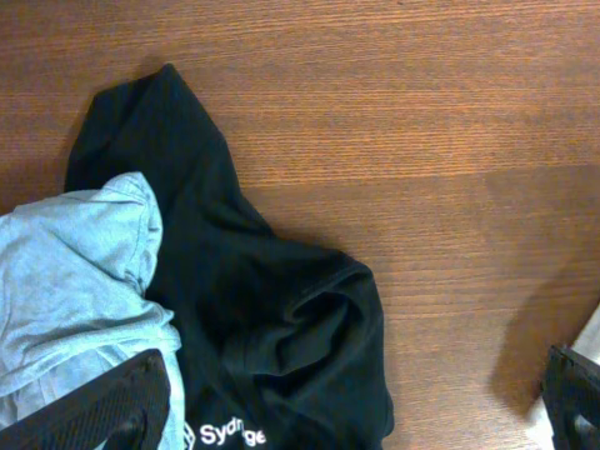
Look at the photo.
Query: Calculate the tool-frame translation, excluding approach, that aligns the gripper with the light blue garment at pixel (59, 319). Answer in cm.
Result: 17.8 cm to the left / 8.3 cm down
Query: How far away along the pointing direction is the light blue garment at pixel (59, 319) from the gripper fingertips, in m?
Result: roughly 0.119 m
